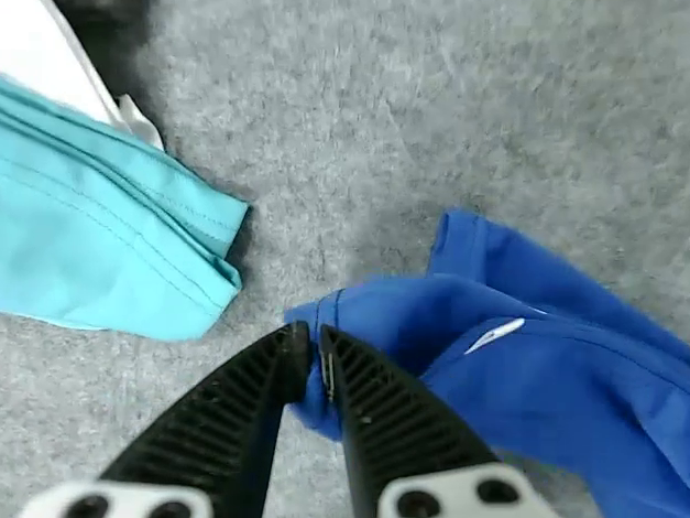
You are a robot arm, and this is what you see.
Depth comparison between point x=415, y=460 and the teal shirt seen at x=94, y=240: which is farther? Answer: the teal shirt seen at x=94, y=240
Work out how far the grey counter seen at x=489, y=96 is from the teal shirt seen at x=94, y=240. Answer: roughly 0.168 m
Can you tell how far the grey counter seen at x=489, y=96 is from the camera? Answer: roughly 0.205 m
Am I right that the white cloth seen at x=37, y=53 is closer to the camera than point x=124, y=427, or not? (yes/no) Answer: yes
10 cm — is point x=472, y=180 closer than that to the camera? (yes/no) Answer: no
